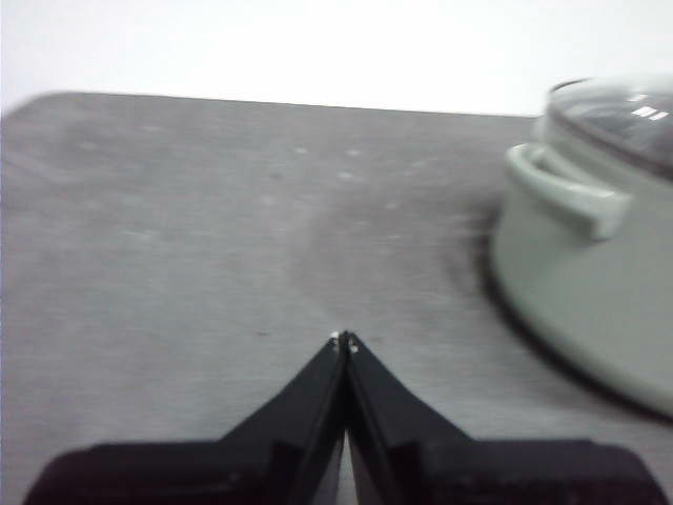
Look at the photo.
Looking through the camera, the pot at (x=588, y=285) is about 26.2 centimeters away.
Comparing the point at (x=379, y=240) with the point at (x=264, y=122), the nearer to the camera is the point at (x=379, y=240).
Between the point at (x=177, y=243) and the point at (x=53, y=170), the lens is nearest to the point at (x=177, y=243).
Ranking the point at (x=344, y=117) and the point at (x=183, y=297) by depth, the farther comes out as the point at (x=344, y=117).
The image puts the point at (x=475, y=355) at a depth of 30.8 centimeters.
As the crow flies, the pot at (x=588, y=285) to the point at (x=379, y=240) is 19.0 centimeters.
